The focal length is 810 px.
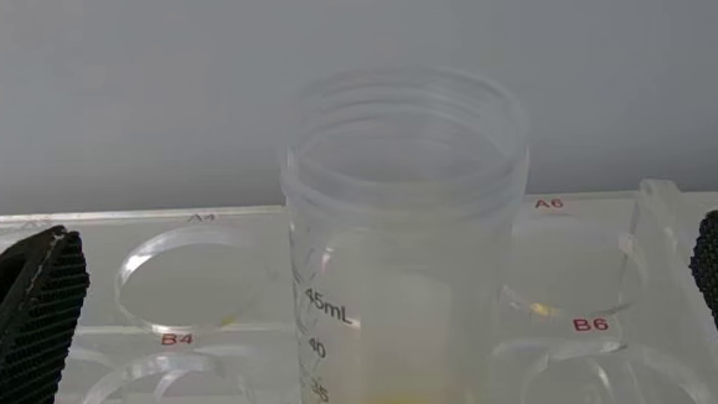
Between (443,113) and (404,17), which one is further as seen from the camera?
(443,113)

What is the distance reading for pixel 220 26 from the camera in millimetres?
270

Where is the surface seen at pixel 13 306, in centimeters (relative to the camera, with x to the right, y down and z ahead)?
(-4.4, 1.3, 9.9)

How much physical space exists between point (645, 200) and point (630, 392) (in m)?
0.064

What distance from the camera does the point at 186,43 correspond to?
27.2 cm

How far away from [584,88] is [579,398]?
126 mm

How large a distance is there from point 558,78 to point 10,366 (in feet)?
0.761

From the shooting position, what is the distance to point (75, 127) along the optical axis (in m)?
0.287

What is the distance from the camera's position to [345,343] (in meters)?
0.104

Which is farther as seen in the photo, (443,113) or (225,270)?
(443,113)

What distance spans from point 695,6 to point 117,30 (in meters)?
0.189

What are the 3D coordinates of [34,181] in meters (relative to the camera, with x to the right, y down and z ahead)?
(-0.121, -0.007, 0.298)

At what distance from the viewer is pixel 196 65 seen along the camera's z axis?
276 millimetres

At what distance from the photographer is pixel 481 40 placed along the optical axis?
277mm

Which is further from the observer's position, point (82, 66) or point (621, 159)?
point (621, 159)

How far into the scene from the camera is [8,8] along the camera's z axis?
0.262 m

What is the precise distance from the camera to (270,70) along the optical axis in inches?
11.00

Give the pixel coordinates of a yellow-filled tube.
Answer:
(394, 341)
